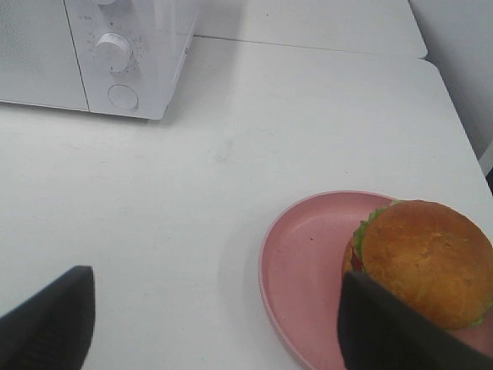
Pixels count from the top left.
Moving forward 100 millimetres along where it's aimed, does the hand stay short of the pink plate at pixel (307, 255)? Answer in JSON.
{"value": true}
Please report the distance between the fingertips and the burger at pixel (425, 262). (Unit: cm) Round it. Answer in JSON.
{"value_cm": 23}
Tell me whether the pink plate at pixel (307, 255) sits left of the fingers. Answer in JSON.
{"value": false}
